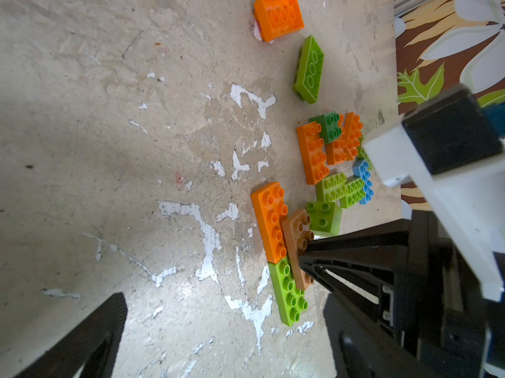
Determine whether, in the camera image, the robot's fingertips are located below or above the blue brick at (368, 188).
Below.
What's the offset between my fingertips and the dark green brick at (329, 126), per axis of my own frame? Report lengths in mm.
right: 119, up: 34 and forward: 190
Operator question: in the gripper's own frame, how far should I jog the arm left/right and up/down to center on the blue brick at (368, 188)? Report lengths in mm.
right: 232 and down: 75
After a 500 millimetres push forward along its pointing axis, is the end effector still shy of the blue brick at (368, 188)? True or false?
False.
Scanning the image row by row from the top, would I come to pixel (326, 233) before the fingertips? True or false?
True.
